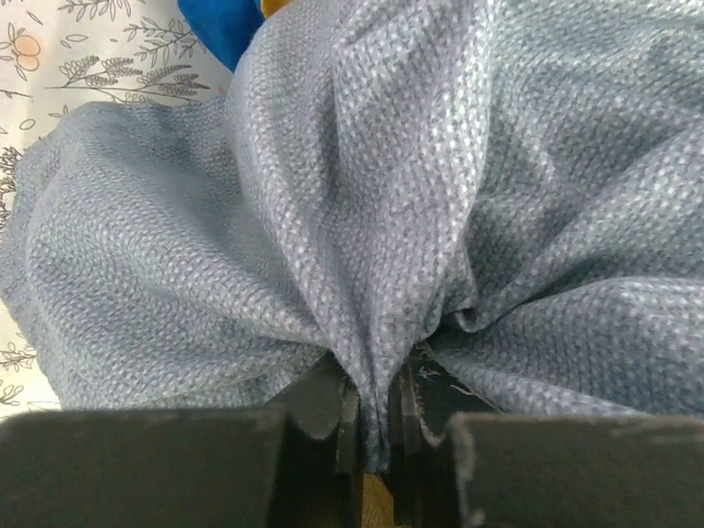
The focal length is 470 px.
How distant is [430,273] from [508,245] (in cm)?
4.1

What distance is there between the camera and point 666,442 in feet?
0.100

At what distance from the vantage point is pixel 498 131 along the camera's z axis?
0.131 meters

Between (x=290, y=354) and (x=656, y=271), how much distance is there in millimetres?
97

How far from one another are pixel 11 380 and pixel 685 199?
30.7 cm

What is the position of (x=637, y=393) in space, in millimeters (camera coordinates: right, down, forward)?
(67, 30, 104)

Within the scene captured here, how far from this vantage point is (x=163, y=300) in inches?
5.21

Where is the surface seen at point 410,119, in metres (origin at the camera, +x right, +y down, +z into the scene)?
(0.014, -0.035, 0.114)

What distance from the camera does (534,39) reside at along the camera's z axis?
137 mm

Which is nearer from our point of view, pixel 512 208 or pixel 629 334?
pixel 629 334

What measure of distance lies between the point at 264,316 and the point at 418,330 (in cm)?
3.6

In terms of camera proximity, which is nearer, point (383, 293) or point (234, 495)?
point (234, 495)

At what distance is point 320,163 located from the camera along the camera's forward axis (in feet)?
0.392

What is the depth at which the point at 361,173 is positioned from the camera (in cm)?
11.7

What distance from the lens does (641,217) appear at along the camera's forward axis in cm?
11.5

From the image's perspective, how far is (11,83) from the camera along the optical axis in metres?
0.244

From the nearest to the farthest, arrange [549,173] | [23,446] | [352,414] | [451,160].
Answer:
[23,446]
[352,414]
[451,160]
[549,173]

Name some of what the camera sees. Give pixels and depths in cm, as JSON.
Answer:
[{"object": "pillowcase", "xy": [539, 197], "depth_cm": 12.9}]
